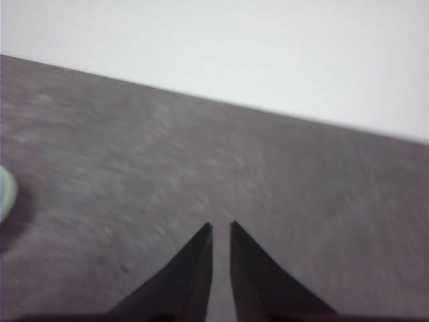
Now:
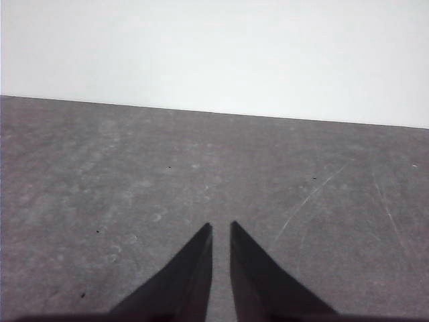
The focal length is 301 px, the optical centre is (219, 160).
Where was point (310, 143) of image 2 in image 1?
[362, 153]
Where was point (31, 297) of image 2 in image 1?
[80, 264]
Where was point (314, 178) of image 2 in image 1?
[362, 190]
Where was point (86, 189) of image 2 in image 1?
[137, 170]
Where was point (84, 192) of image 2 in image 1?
[135, 172]
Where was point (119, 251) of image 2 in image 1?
[162, 233]
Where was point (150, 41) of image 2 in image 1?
[211, 32]
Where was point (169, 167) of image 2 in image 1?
[215, 159]
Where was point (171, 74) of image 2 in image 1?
[227, 66]
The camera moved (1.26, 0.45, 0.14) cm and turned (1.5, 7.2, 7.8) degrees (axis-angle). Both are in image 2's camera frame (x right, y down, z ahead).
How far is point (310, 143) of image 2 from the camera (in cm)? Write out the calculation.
Same point in image 1: (362, 153)
Lens distortion: small
With the camera's turn undone = (362, 153) rotated by (-1.5, -7.2, -7.8) degrees = (316, 145)
Disparity in x = 316 - 310 = 6 px, too small to triangulate
Depth by eye ≈ 59.0 cm
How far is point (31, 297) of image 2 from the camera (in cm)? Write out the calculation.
Same point in image 1: (80, 264)
Lens distortion: small
With the camera's turn undone = (80, 264) rotated by (-1.5, -7.2, -7.8) degrees = (47, 302)
Disparity in x = 47 - 31 = 16 px
Pixels from centre = 47 - 219 = -172 px
Depth = (focal length · move right - pixels from centre · move ahead) / disparity = (301 · 1.26 - (-172) · 0.14) / 16 = (379.26 - (-24.08)) / 16 = 403.34 / 16 = 25.2 cm
